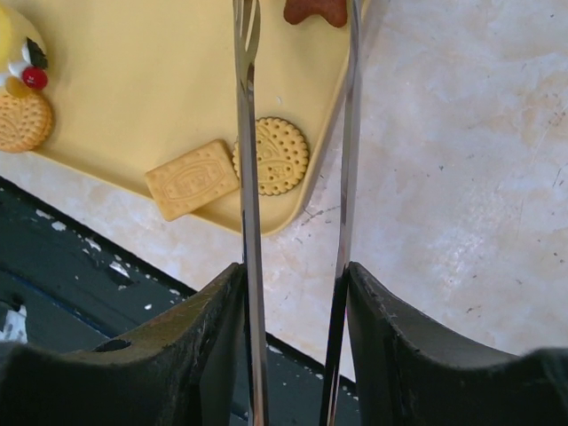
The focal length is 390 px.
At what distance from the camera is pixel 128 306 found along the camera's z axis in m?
0.301

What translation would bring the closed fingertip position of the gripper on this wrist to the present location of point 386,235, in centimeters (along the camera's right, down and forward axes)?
(6.2, -0.7, 9.7)

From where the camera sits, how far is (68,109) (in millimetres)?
288

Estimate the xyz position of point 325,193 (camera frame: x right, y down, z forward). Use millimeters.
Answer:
(27, -13, 252)

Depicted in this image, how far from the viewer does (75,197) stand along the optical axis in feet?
0.989

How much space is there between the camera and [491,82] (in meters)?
0.217

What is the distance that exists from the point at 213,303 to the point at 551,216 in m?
0.215

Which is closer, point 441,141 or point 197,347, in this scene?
point 197,347

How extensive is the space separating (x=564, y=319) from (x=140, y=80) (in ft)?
1.040

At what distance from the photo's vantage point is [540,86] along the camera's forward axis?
0.690 feet

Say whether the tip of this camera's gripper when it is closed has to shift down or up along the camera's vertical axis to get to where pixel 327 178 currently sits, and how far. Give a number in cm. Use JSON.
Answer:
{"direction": "up", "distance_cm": 4.4}

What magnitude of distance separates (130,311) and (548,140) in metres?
0.309

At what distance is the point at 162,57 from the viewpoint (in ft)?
0.863

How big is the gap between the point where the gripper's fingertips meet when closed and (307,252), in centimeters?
11.3

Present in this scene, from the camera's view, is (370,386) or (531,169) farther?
(531,169)

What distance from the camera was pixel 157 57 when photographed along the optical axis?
26.4 cm

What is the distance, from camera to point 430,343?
0.240 feet

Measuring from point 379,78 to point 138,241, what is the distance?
0.675ft

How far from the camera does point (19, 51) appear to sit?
10.10 inches

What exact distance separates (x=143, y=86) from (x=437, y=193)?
209mm

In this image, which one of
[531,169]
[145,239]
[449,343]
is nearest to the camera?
[449,343]

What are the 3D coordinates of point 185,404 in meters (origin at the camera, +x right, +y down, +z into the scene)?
(-0.018, 0.035, 0.070)

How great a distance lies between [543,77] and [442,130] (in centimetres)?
6.2

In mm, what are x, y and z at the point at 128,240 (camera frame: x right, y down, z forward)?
(-117, 21, 295)

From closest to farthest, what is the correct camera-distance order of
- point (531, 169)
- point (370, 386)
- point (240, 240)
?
point (370, 386) → point (531, 169) → point (240, 240)

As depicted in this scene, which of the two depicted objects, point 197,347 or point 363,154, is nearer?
point 197,347

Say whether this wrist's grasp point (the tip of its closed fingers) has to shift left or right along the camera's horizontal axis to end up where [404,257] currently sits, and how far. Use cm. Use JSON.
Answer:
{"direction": "right", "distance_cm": 7.3}
